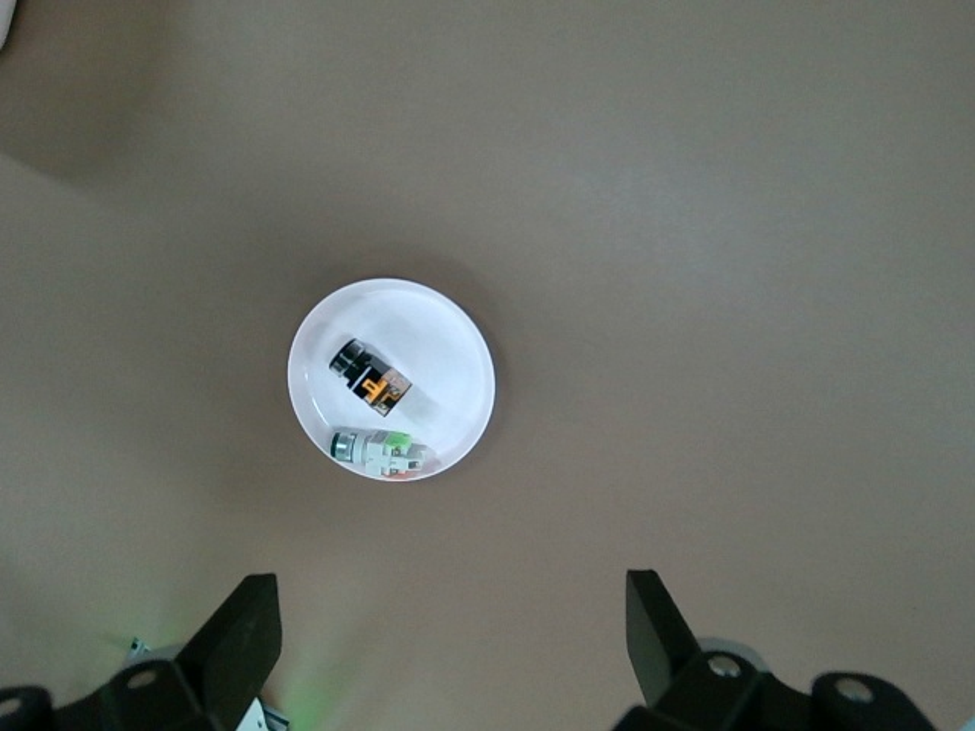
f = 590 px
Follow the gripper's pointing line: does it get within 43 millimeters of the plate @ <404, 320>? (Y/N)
N
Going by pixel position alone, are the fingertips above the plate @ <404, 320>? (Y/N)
N
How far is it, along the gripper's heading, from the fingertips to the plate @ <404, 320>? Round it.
approx. 36 centimeters
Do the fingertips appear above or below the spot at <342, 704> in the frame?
above
